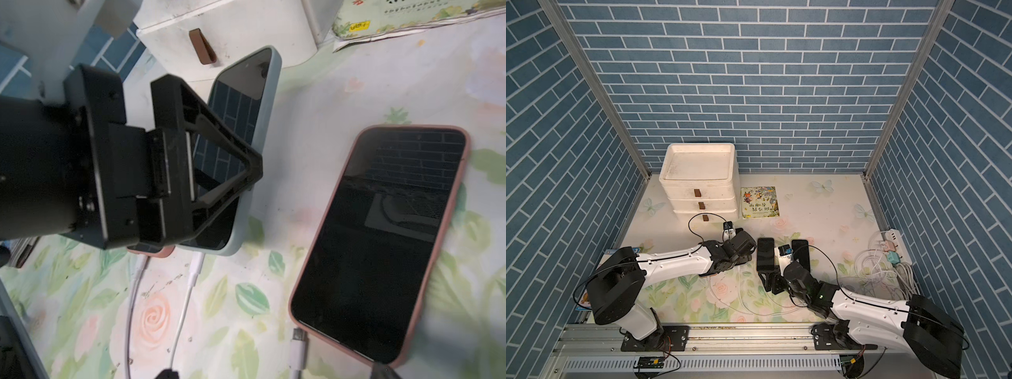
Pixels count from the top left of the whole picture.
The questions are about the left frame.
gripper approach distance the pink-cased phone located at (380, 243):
83 millimeters
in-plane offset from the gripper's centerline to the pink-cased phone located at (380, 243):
Right by 70 millimeters, up by 4 millimeters
